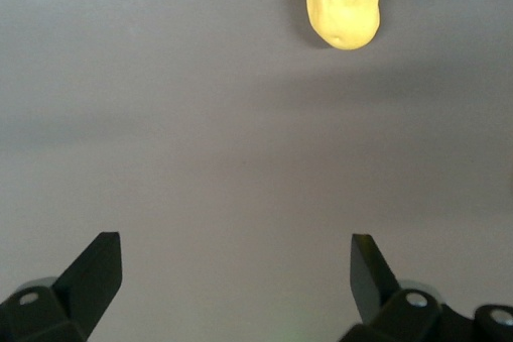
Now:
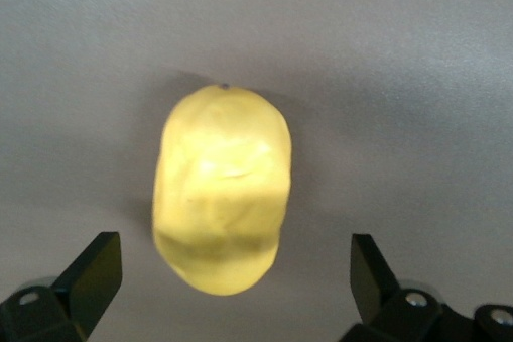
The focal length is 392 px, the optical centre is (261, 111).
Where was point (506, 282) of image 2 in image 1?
out of view
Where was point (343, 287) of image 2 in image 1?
[426, 43]
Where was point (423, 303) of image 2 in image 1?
on the gripper
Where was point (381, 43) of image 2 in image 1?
out of view
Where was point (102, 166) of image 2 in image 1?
[283, 21]
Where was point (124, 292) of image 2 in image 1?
[313, 84]
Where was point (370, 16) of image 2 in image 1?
out of view
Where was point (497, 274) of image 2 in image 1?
[512, 7]
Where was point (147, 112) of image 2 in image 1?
out of view
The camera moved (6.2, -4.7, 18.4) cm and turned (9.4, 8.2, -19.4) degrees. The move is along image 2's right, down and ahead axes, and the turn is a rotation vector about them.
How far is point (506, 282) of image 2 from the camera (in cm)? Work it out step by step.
In image 1: out of view, so can't triangulate
Depth by eye ≈ 20.1 cm
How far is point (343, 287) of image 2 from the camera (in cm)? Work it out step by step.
In image 1: (426, 43)
Lens distortion: small
Without the rotation = (426, 43) rotated by (-9.4, -8.2, 19.4) degrees = (365, 155)
Disparity in y = 155 − 287 = -132 px
Pixels from centre = 155 − 111 = 44 px
Depth = (focal length × move down − pixels from centre × move ahead) / disparity = (392 × (-4.7) − 44 × 18.4) / (-132) = (-1842.4 − 809.6) / (-132) = -2652 / (-132) = 20.1 cm
